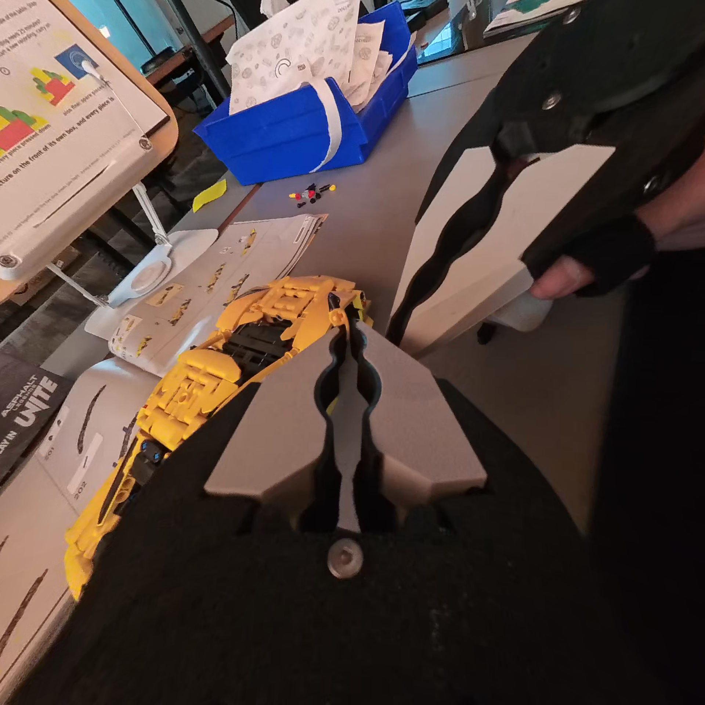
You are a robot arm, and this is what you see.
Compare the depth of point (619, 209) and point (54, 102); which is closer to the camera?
Point (619, 209).
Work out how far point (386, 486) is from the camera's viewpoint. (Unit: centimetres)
7.2 cm.
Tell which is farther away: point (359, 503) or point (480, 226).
Point (359, 503).
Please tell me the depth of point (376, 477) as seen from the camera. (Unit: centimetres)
7.2 cm.
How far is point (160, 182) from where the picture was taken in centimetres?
204.3 cm.
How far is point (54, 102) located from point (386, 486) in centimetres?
49.8 cm.
